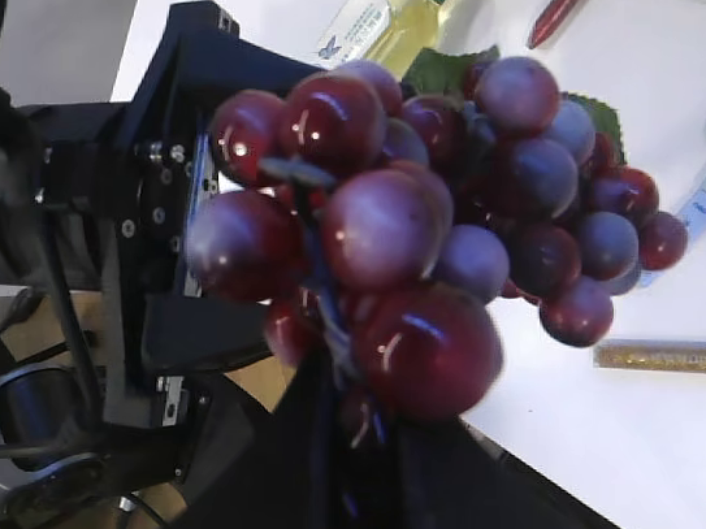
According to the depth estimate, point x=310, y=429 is 3.5 inches from the camera.
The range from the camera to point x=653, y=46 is 15.2 inches.
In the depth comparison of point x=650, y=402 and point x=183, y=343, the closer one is point x=183, y=343.
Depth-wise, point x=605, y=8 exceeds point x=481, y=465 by 12.8 inches.
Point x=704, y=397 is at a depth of 14.8 inches.
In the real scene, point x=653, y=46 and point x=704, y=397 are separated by 8.4 inches, point to point.
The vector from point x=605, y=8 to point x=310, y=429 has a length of 15.9 inches.
